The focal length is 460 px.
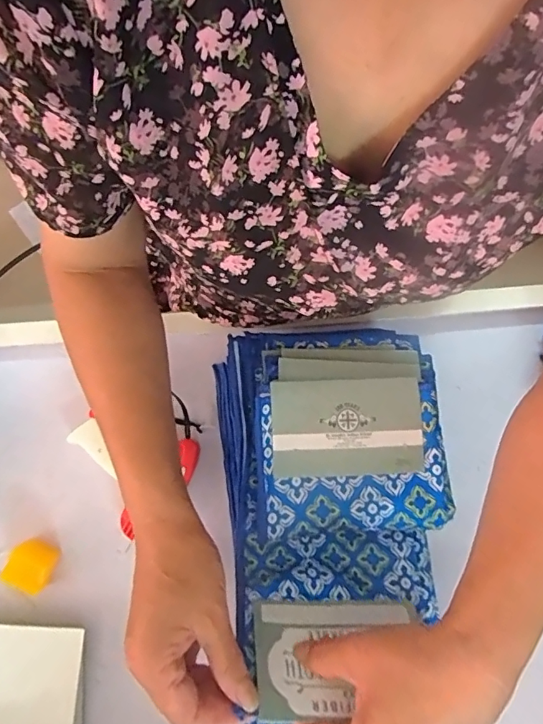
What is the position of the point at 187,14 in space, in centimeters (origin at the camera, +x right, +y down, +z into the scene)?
(-3.3, -13.7, 16.6)

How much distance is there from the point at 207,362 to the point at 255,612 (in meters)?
0.226

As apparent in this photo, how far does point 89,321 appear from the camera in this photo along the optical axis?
33.7cm

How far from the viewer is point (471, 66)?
0.181m

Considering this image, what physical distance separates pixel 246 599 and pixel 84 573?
18.0 centimetres

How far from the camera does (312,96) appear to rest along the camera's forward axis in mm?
193

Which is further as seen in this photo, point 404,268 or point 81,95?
point 404,268

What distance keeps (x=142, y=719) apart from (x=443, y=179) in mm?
491

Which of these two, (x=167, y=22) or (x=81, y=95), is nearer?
(x=167, y=22)

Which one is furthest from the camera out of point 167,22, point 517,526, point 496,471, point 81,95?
point 496,471

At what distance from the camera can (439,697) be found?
271 mm

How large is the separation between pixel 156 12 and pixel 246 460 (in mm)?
323

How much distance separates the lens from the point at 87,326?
0.336m

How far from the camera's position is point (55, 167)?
0.244 m

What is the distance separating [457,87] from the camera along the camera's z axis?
18.9 centimetres

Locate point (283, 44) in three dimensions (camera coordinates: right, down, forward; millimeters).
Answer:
(5, -130, 175)

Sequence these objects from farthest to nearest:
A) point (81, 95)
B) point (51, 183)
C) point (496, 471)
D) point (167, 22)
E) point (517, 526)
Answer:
point (496, 471) → point (517, 526) → point (51, 183) → point (81, 95) → point (167, 22)

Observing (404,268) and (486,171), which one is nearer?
(486,171)

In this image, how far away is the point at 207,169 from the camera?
0.216 metres

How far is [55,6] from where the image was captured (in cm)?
16.1

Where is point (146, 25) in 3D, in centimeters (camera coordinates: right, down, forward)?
(-5.0, -13.5, 16.9)

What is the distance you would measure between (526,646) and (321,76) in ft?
1.018

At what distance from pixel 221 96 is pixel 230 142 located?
0.070 feet
